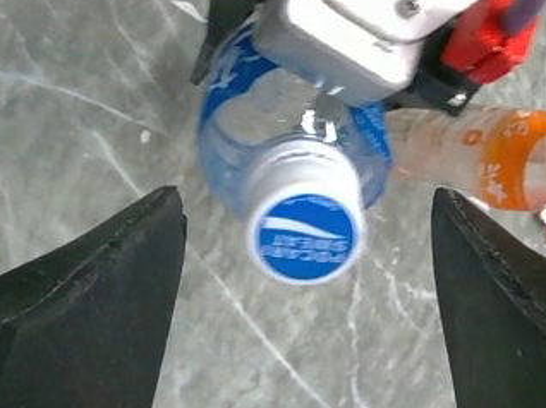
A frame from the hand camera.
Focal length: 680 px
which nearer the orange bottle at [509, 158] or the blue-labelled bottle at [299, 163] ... blue-labelled bottle
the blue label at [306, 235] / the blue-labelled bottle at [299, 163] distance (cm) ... 2
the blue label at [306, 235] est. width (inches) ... 1
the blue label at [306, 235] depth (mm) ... 165
